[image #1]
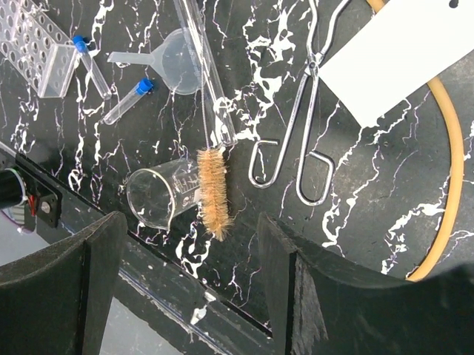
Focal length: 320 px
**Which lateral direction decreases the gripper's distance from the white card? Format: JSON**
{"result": "right"}

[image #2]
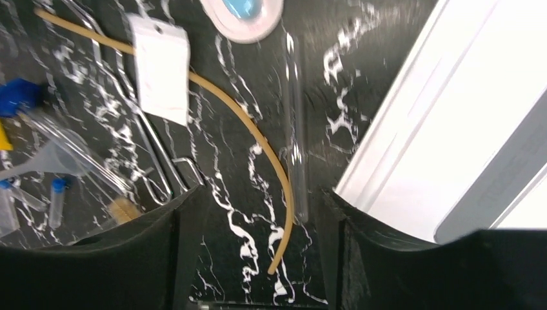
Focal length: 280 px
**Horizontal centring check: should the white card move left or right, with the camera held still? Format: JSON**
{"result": "right"}

